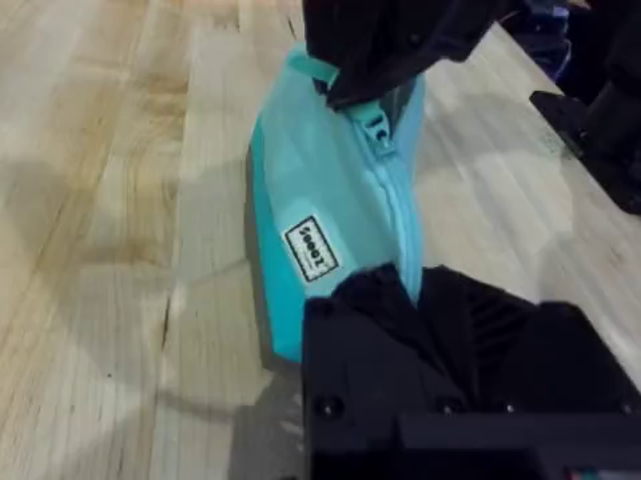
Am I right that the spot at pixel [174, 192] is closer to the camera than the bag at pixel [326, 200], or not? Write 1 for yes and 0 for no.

0

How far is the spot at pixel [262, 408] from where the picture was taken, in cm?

~21.7 cm.

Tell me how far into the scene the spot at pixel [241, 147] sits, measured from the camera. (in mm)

~353 mm.

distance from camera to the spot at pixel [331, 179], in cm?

~22.8 cm.

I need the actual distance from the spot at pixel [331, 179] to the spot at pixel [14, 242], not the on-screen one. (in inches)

~6.5 in.

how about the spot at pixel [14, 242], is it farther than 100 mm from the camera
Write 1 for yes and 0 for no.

1

